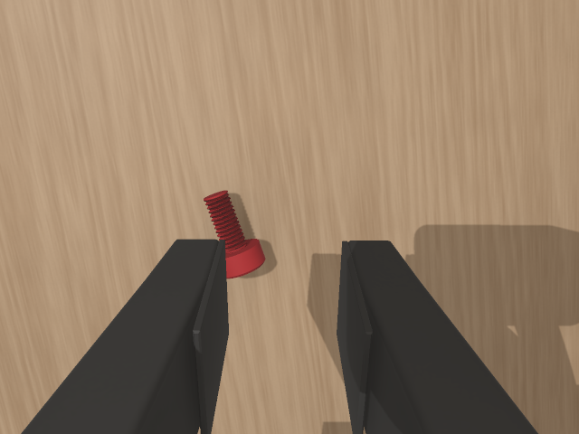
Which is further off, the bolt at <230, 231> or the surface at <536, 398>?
the surface at <536, 398>

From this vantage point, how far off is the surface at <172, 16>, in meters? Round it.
about 0.17 m

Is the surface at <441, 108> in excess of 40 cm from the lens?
no

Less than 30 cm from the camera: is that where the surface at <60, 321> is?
yes

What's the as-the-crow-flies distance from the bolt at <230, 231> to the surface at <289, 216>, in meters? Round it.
about 0.03 m

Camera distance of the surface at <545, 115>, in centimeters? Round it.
about 19 cm

